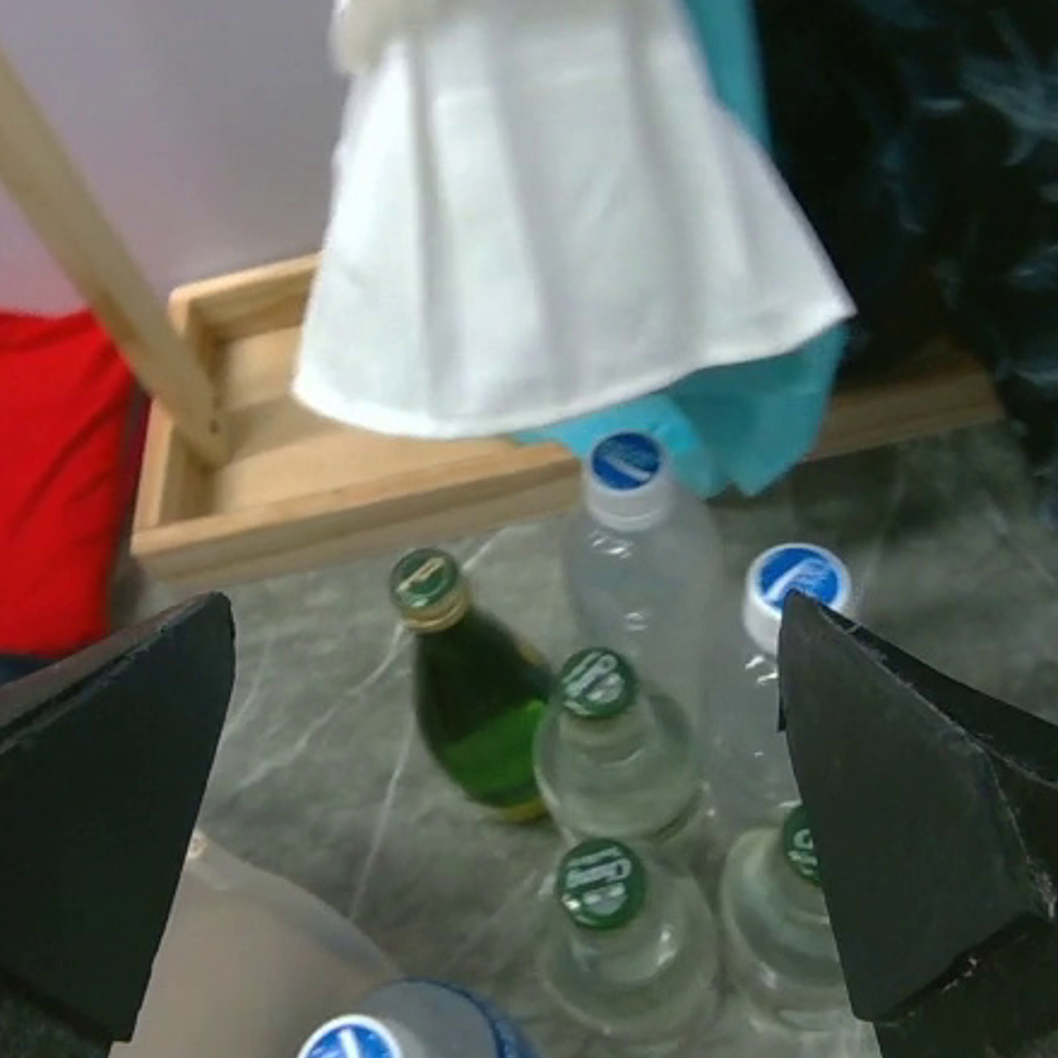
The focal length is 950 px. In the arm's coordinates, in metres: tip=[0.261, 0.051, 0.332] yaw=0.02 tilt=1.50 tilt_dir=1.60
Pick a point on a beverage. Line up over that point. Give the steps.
Beverage: pixel (628, 941)
Spot straight below the gripper: (617, 885)
Error right in the picture ≈ 0.002 m
Error up in the picture ≈ -0.012 m
Picture right, in the arm's axes = (cos(yaw), sin(yaw)) = (cos(0.02), sin(0.02)) = (1.000, 0.020)
Picture up, in the arm's axes = (-sin(yaw), cos(yaw)) = (-0.020, 1.000)
Move = error right * picture right + error up * picture up = 0.002 * (1.000, 0.020) + (-0.012) * (-0.020, 1.000) = (0.002, -0.012) m
Target = tip + move = (0.261, 0.051) + (0.002, -0.012) = (0.263, 0.039) m
Distance to move = sqrt(0.002^2 + (-0.012)^2) = 0.012 m
Lined up before moving (within 0.02 m)? 0.012 < 0.02, so yes
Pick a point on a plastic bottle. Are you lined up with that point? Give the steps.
Plastic bottle: pixel (640, 547)
Spot straight below the gripper: (617, 885)
Error right in the picture ≈ 0.014 m
Error up in the picture ≈ 0.115 m
Picture right, in the arm's axes = (cos(yaw), sin(yaw)) = (cos(0.02), sin(0.02)) = (1.000, 0.020)
Picture up, in the arm's axes = (-sin(yaw), cos(yaw)) = (-0.020, 1.000)
Move = error right * picture right + error up * picture up = 0.014 * (1.000, 0.020) + 0.115 * (-0.020, 1.000) = (0.012, 0.115) m
Target = tip + move = (0.261, 0.051) + (0.012, 0.115) = (0.273, 0.166) m
Distance to move = sqrt(0.012^2 + 0.115^2) = 0.116 m
Lined up (within 0.02 m)? 0.116 >= 0.02, so no
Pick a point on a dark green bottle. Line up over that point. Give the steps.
Dark green bottle: pixel (479, 679)
Spot straight below the gripper: (617, 885)
Error right in the picture ≈ -0.054 m
Error up in the picture ≈ 0.089 m
Picture right, in the arm's axes = (cos(yaw), sin(yaw)) = (cos(0.02), sin(0.02)) = (1.000, 0.020)
Picture up, in the arm's axes = (-sin(yaw), cos(yaw)) = (-0.020, 1.000)
Move = error right * picture right + error up * picture up = -0.054 * (1.000, 0.020) + 0.089 * (-0.020, 1.000) = (-0.056, 0.088) m
Target = tip + move = (0.261, 0.051) + (-0.056, 0.088) = (0.205, 0.139) m
Distance to move = sqrt((-0.056)^2 + 0.088^2) = 0.104 m
Lined up before moving (within 0.02 m)? 0.104 >= 0.02, so no
